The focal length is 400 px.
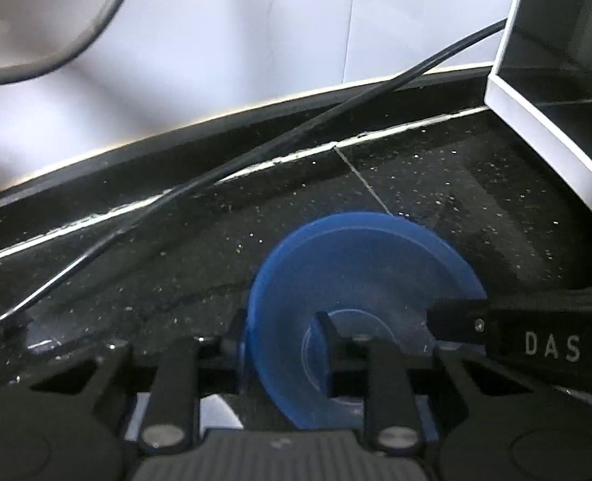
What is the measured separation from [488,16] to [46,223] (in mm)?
387

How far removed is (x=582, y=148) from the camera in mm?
224

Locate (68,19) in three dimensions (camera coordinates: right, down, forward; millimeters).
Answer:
(-116, -113, 158)

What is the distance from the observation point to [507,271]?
9.31 inches

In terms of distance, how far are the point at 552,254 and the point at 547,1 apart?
17.9cm

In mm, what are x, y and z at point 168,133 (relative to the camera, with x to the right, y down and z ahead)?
(-83, -70, 246)

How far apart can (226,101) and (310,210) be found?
0.091 m

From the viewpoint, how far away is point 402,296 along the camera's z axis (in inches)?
6.96

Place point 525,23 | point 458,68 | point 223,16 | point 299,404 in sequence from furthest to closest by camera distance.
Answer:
point 458,68, point 525,23, point 223,16, point 299,404

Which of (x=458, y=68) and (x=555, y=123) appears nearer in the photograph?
(x=555, y=123)

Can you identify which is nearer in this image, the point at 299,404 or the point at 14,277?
the point at 299,404

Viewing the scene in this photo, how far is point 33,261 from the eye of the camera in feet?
0.734

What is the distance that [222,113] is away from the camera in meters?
0.255

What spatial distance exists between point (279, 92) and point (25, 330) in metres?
0.226

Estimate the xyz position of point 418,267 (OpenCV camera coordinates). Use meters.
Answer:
(0.055, 0.012, 0.174)

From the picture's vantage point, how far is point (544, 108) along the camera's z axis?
9.57 inches

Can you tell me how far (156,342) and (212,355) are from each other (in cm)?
11.0

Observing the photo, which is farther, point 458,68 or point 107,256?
point 458,68

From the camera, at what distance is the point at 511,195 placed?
279mm

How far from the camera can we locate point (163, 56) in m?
0.205

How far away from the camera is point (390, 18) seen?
250mm

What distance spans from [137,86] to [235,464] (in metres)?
0.217

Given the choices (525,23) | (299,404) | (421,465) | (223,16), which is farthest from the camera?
(525,23)
